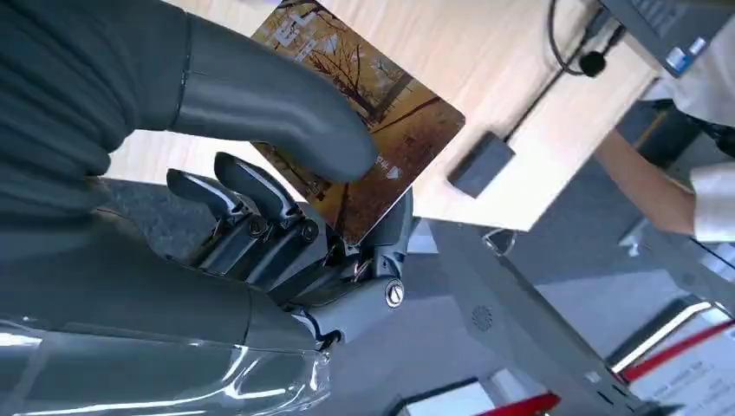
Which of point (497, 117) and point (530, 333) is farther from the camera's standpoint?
point (530, 333)

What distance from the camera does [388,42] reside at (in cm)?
28.5

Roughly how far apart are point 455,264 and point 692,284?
2.392 m

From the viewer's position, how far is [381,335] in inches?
90.32

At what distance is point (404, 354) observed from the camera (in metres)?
2.602

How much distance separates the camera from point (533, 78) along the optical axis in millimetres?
381

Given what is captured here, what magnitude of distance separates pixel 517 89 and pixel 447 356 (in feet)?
9.715

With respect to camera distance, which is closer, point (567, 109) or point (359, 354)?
point (567, 109)

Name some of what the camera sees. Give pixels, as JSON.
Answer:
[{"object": "card", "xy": [382, 130]}]

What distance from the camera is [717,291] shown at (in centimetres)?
260.6

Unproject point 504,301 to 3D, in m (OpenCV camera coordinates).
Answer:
(0.494, 0.324, 1.348)

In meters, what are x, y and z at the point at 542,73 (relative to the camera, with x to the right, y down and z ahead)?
(0.178, -0.142, 0.382)

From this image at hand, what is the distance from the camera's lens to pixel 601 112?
47.1 centimetres

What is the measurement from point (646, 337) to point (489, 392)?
11.050ft

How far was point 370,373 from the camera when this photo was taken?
2552mm

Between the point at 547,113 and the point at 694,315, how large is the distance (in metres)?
6.978

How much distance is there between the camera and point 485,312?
138.3 centimetres
